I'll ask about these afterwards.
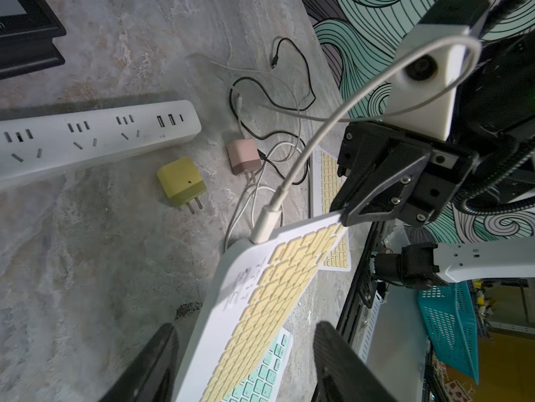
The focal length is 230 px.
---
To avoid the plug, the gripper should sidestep right.
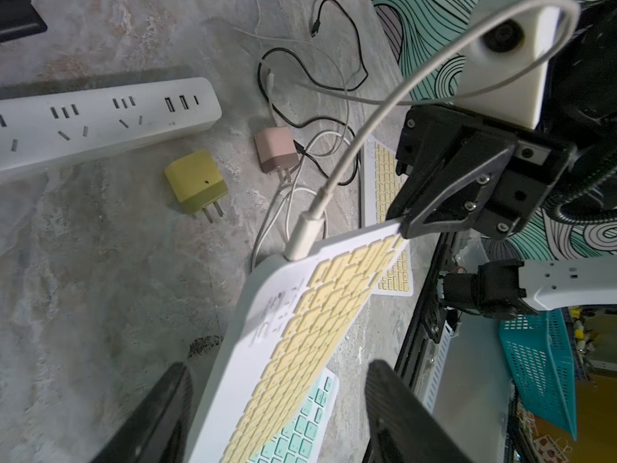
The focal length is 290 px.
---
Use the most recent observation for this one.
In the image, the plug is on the left.
